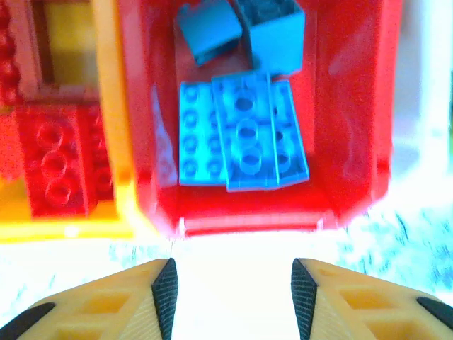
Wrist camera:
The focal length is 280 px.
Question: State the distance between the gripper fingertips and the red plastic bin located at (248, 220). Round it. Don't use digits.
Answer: Three inches.

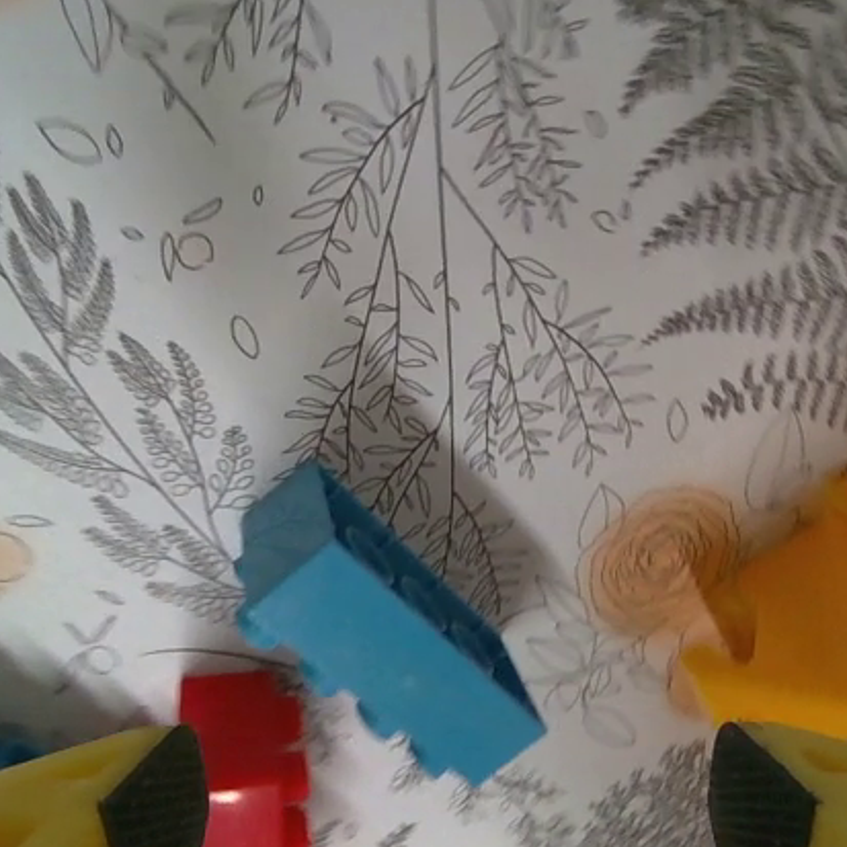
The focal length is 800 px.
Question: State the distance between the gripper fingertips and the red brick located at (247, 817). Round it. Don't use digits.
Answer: Three inches.

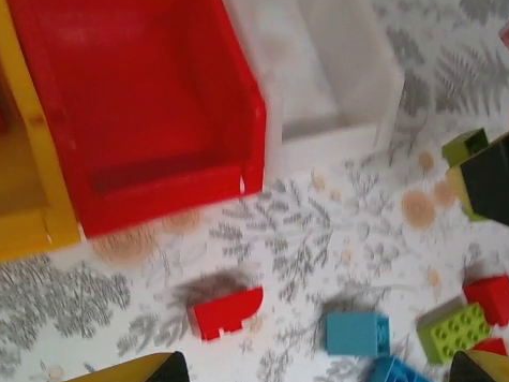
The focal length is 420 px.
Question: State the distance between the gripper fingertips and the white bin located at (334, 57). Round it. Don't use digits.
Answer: Thirteen inches.

